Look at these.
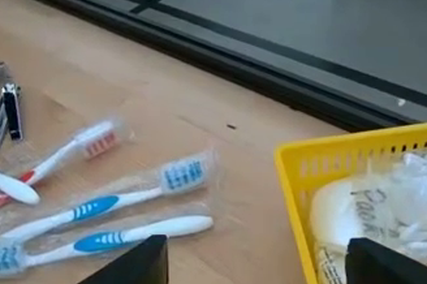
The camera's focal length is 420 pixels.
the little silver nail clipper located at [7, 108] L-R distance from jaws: left 203 mm
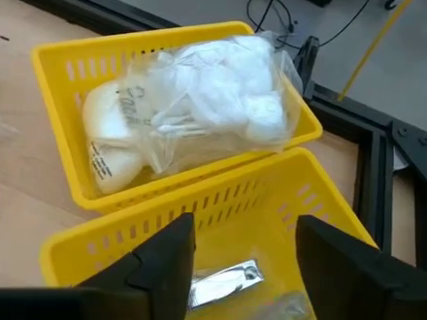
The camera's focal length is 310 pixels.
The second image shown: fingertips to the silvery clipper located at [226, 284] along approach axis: 51 mm
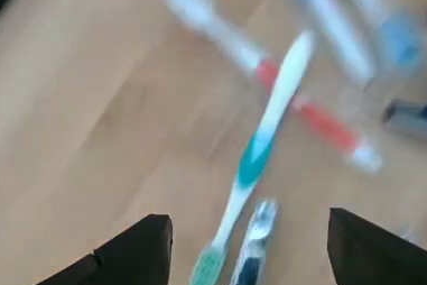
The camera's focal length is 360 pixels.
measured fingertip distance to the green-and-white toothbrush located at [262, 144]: 89 mm
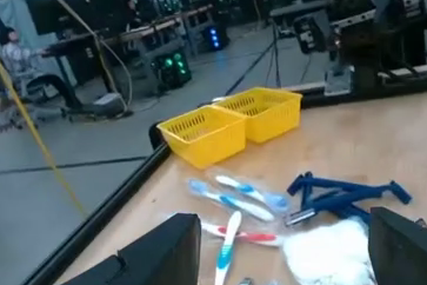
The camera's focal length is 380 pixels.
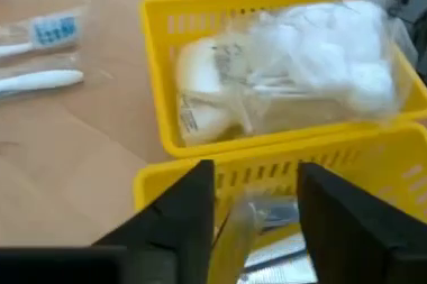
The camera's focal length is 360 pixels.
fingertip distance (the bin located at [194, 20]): 153 mm
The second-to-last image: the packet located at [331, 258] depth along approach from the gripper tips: 188 mm
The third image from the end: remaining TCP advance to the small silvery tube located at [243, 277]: 56 mm
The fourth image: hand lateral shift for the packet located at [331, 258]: right 63 mm
